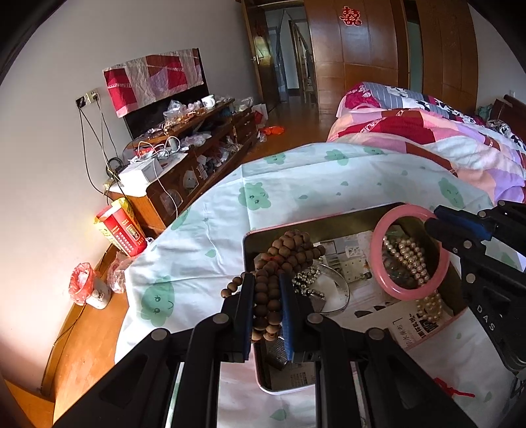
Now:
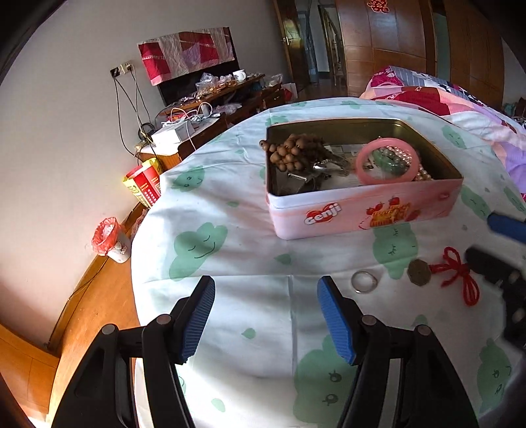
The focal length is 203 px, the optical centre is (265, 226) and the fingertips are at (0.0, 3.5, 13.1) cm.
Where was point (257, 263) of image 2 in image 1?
[254, 421]
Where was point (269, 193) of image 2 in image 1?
[261, 384]
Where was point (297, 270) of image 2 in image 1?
[293, 423]
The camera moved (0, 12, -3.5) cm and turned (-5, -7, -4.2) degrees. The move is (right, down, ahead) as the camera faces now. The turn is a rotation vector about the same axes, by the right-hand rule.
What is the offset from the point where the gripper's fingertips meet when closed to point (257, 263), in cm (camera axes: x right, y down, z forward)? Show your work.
Match in image 1: (254, 421)
Lens distortion: too large to triangulate
Depth by eye ≈ 15.6 cm
Right of the camera = (x - centre x) * depth / focal length = (257 - 265) * 15.6 / 203 = -0.6 cm
Down from the camera = (y - centre y) * depth / focal length = (263 - 226) * 15.6 / 203 = 2.8 cm
From the fingertips = (right, down, depth) - fingertips = (-0.6, 2.8, 15.6) - (0.0, 3.5, 13.1) = (-0.6, -0.7, 2.5) cm
Is that point where the fingertips would close? no
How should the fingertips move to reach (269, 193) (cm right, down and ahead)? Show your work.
Match in image 1: (261, 384)
Lens distortion: too large to triangulate
Depth by eye ≈ 14.7 cm
Right of the camera = (x - centre x) * depth / focal length = (269 - 265) * 14.7 / 203 = 0.3 cm
Down from the camera = (y - centre y) * depth / focal length = (193 - 226) * 14.7 / 203 = -2.4 cm
From the fingertips = (right, down, depth) - fingertips = (0.3, -2.4, 14.7) - (0.0, 3.5, 13.1) = (0.3, -5.9, 1.6) cm
Is that point where the fingertips would close? no
